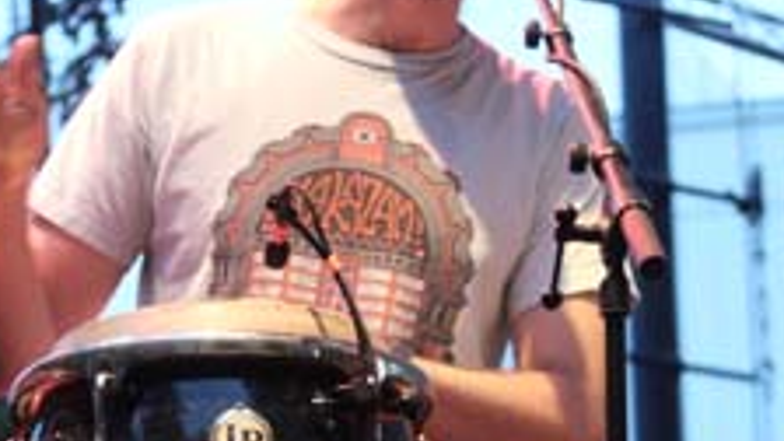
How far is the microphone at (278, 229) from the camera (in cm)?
227.1
